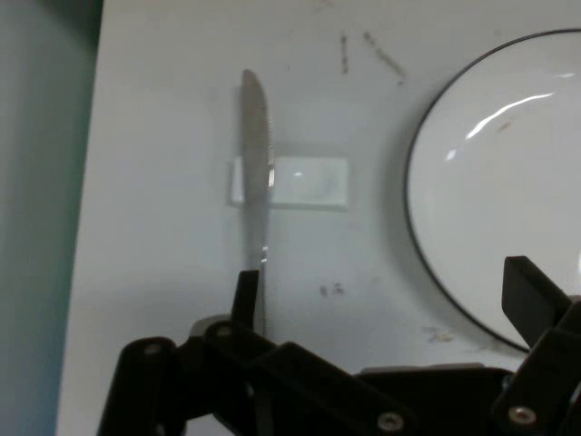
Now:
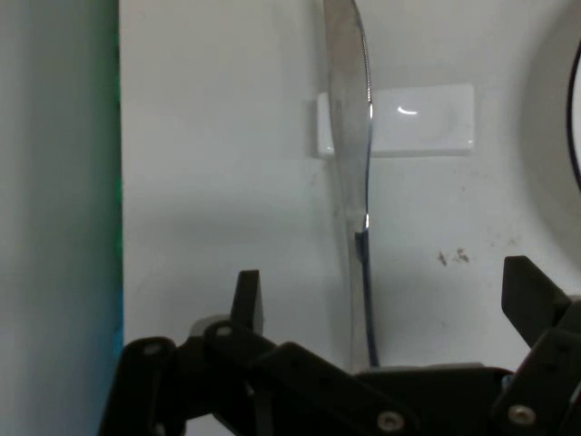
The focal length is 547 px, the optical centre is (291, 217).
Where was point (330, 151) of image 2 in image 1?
[241, 199]
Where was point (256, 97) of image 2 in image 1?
[190, 158]
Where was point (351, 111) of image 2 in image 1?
[258, 171]
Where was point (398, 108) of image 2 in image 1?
[293, 172]
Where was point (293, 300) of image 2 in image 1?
[204, 320]
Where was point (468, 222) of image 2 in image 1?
[344, 263]
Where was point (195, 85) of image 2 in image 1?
[144, 146]
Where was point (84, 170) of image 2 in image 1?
[48, 208]
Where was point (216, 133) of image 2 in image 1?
[156, 184]
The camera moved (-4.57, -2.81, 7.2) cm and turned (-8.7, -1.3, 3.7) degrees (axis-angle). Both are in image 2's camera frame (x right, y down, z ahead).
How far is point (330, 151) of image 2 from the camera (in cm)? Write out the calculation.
Match in image 1: (241, 199)
Lens distortion: small
With the camera's turn undone = (241, 199) rotated by (8.7, 1.3, -3.7) degrees = (249, 118)
Shift in x = 249 - 330 = -81 px
Pixels from centre = 249 - 291 = -42 px
Depth = (focal length * move right - pixels from centre * move ahead) / shift = (547 * (-4.57) - (-42) * 7.2) / (-81) = (-2499.79 - (-302.4)) / (-81) = -2197.39 / (-81) = 27.1 cm
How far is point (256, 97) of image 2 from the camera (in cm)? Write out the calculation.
Match in image 1: (190, 158)
Lens distortion: small
With the camera's turn undone = (190, 158) rotated by (8.7, 1.3, -3.7) degrees = (194, 79)
Shift in x = 194 - 256 = -62 px
Pixels from centre = 194 - 291 = -97 px
Depth = (focal length * move right - pixels from centre * move ahead) / shift = (547 * (-4.57) - (-97) * 7.2) / (-62) = (-2499.79 - (-698.4)) / (-62) = -1801.39 / (-62) = 29.1 cm
